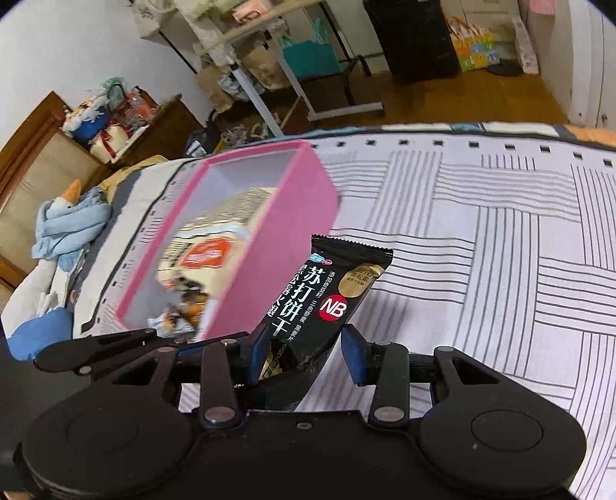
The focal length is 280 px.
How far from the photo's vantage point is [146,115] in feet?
3.424

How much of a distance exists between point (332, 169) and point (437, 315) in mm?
275

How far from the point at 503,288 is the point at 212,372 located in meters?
0.260

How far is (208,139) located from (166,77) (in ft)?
2.548

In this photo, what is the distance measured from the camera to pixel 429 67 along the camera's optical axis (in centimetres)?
105.5

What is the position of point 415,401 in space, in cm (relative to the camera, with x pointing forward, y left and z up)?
(20.6, -9.3, -11.1)

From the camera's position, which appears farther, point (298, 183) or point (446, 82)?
point (446, 82)

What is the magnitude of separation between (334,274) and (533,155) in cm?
33.8

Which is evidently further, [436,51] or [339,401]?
[436,51]

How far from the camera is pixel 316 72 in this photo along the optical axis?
1.182 metres

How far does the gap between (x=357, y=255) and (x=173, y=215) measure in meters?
0.325

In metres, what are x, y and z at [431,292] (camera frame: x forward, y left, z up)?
(0.259, -0.125, -0.025)

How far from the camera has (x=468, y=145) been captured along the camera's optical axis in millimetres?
326

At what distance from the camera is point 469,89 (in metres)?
0.981

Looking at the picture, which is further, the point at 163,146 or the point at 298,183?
the point at 163,146

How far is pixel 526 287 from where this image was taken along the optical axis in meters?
0.210

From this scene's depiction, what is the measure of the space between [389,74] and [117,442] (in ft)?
5.717

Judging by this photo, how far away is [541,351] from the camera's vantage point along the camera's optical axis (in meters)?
0.177

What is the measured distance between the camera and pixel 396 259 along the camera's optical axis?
0.973 ft

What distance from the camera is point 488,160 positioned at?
299mm

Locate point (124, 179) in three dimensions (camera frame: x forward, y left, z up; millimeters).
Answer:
(917, 690, 338)

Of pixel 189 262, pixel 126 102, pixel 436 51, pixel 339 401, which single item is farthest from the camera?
pixel 126 102

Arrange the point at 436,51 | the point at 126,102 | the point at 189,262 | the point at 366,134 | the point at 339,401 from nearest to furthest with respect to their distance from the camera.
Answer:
the point at 339,401
the point at 189,262
the point at 366,134
the point at 436,51
the point at 126,102
